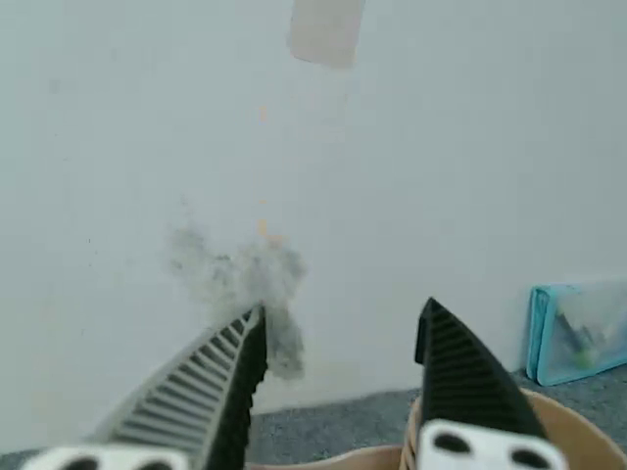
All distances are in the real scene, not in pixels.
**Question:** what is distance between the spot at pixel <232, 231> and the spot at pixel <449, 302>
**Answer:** 25.0 centimetres

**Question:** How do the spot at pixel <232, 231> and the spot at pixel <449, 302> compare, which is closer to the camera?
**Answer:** the spot at pixel <232, 231>

